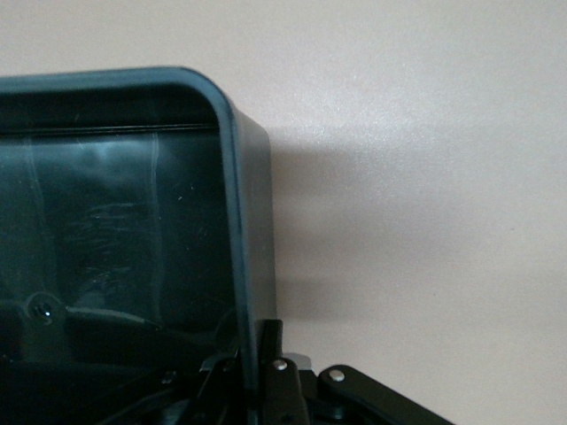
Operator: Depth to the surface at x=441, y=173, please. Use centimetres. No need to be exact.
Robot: 21 centimetres or so.
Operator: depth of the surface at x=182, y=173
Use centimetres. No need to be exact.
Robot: Looks like 20 centimetres.
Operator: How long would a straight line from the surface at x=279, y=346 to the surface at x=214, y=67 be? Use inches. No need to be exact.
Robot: It's about 6 inches.
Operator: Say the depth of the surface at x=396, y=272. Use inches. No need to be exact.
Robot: The depth is 9 inches.
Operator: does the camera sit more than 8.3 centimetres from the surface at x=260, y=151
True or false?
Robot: True.
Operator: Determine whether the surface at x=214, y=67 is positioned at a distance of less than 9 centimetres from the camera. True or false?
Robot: False.
